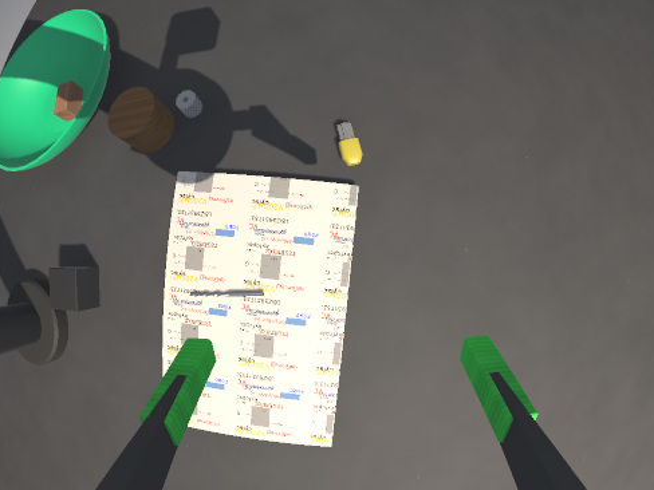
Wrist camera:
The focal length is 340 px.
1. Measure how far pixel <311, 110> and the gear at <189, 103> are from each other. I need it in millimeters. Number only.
106
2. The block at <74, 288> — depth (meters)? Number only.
0.236
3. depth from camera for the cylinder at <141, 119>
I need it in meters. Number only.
0.236
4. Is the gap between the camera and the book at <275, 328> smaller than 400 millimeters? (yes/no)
yes
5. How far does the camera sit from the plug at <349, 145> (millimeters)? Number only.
269
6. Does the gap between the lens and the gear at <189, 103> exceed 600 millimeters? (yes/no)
no
